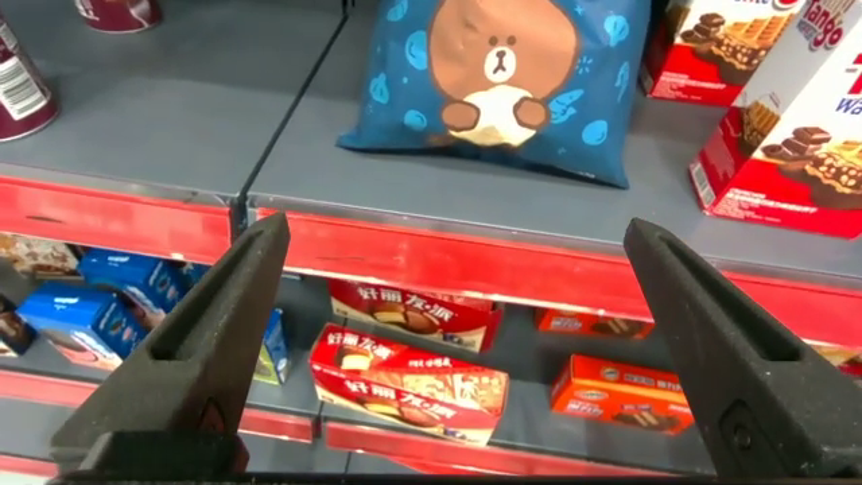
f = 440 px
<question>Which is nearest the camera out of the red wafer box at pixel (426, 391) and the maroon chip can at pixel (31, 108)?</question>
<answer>The maroon chip can</answer>
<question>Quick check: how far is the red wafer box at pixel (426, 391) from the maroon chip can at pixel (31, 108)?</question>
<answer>0.451 meters</answer>
